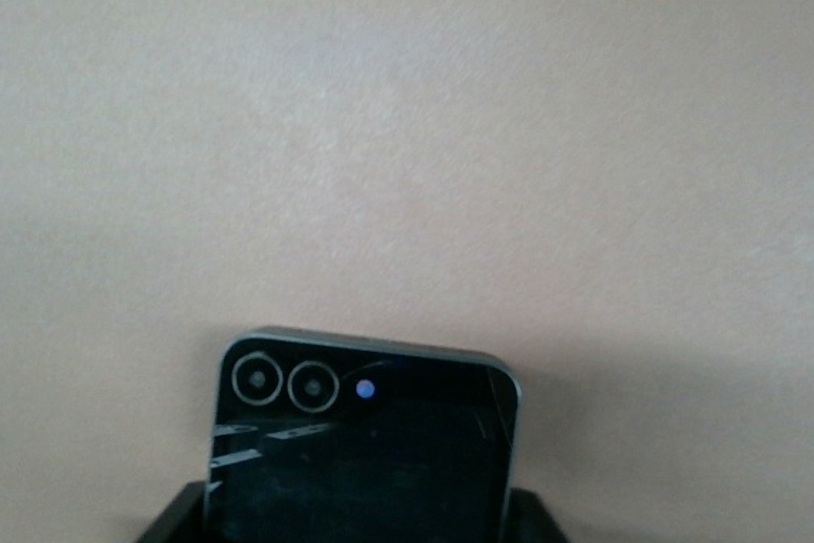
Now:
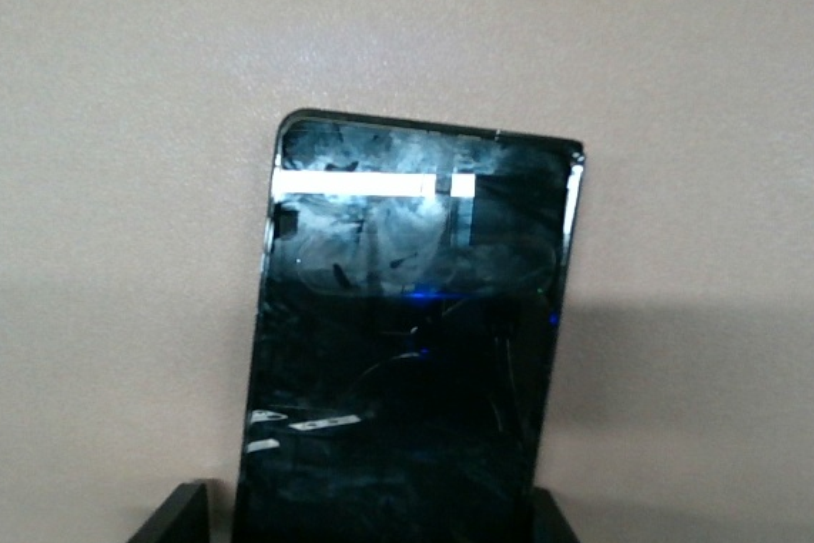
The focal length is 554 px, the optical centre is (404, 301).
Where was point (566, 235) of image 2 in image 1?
moved
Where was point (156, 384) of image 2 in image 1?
[117, 382]
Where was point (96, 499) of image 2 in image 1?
[34, 487]
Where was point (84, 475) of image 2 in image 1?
[27, 460]
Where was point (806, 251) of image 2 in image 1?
[763, 365]
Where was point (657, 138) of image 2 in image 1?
[643, 234]
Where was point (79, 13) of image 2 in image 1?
[110, 10]
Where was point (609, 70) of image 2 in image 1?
[608, 161]
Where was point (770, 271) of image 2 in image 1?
[728, 378]
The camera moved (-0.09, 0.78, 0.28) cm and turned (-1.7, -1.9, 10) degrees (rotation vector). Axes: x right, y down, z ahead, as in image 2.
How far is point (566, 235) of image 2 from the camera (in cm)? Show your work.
Match in image 1: it moved, so can't triangulate
Depth by eye ≈ 12.7 cm
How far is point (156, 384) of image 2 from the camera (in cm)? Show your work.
Match in image 1: (117, 382)
Lens distortion: small
Without the rotation = (117, 382) rotated by (1.7, 1.9, -10) degrees = (158, 410)
Disparity in y = 410 - 384 = 26 px
Pixels from centre = 410 - 301 = 109 px
Depth = (focal length · move down - pixels from centre · move ahead) / disparity = (554 · 0.78 - 109 · 0.28) / 26 = (432.12 - 30.52) / 26 = 401.6 / 26 = 15.4 cm
